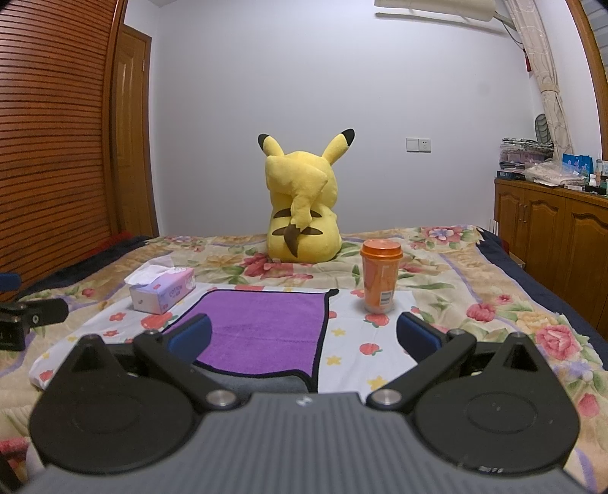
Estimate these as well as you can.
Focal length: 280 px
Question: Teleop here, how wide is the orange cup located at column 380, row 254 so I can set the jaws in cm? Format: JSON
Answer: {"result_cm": 6.6}

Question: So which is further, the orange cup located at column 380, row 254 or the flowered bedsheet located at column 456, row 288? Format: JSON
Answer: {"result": "flowered bedsheet"}

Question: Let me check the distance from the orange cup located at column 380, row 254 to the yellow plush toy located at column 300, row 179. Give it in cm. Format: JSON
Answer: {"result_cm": 40.5}

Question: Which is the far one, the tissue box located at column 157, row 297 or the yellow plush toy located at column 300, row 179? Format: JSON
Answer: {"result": "yellow plush toy"}

